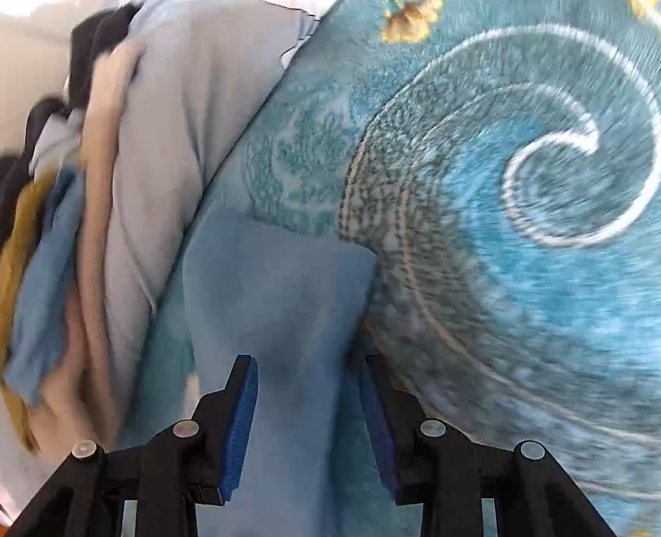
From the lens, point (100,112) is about 15.5 centimetres away.
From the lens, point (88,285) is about 18.0 centimetres away.
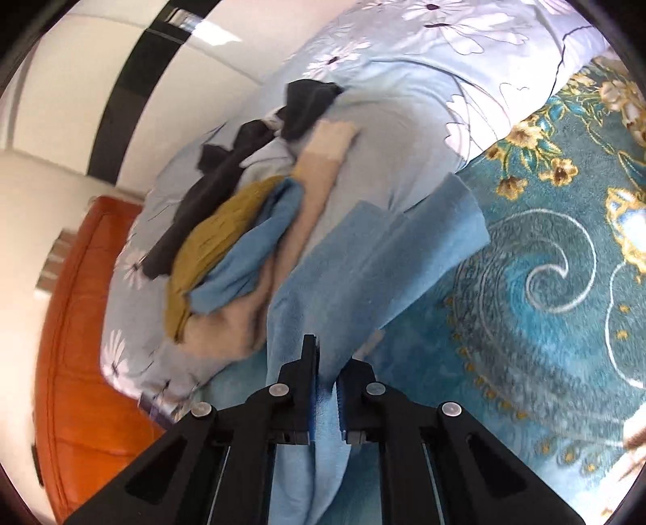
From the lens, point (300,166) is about 29.8 centimetres away.
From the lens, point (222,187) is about 36.3 centimetres away.
